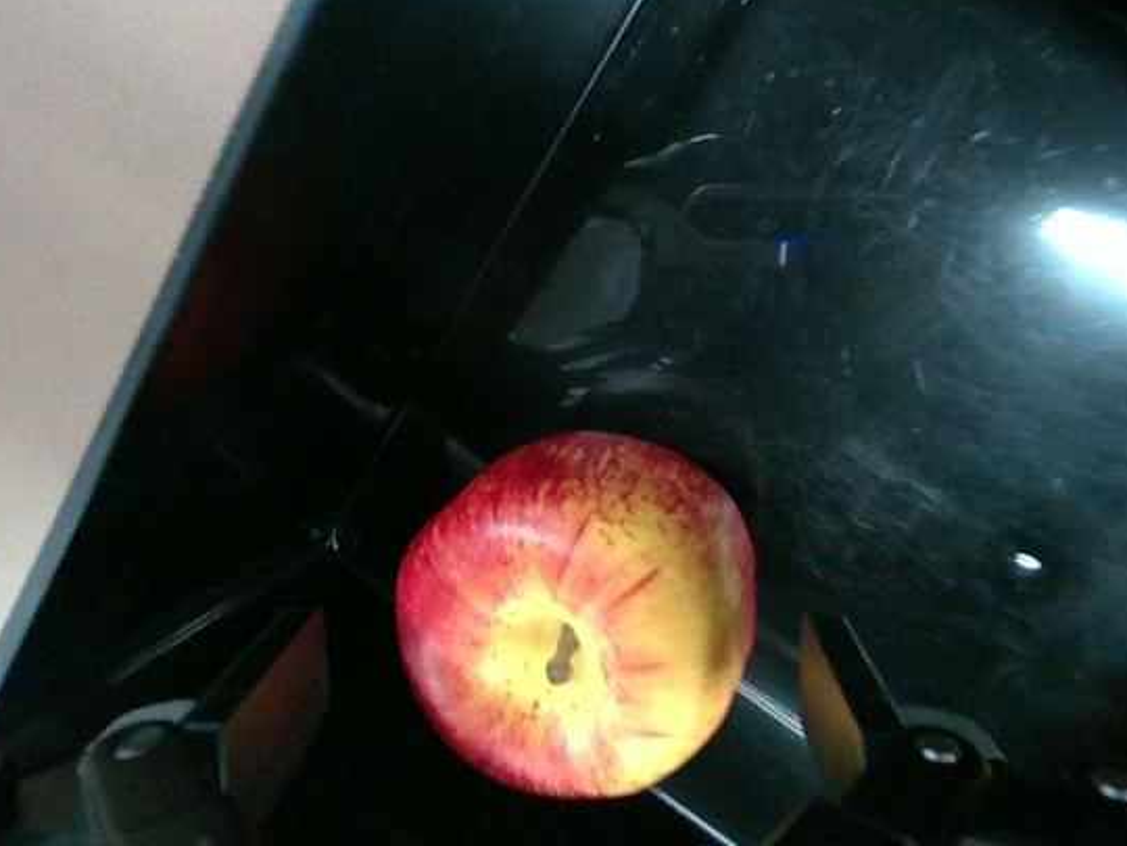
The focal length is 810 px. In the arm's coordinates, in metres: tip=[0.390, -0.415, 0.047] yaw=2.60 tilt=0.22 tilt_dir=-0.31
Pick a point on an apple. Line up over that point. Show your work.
Apple: pixel (577, 604)
Where the gripper would land: (563, 659)
Offset right in the picture ~ 0.008 m
Offset up in the picture ~ 0.021 m
Picture right, in the arm's axes = (cos(yaw), sin(yaw)) = (cos(2.60), sin(2.60)) = (-0.857, 0.516)
Picture up, in the arm's axes = (-sin(yaw), cos(yaw)) = (-0.516, -0.857)
Move = offset right * picture right + offset up * picture up = 0.008 * (-0.857, 0.516) + 0.021 * (-0.516, -0.857) = (-0.018, -0.014) m
Target = tip + move = (0.390, -0.415) + (-0.018, -0.014) = (0.372, -0.429) m
Length of the move = sqrt((-0.018)**2 + (-0.014)**2) = 0.023 m
Lined up before moving (within 0.02 m)? 0.023 >= 0.02, so no
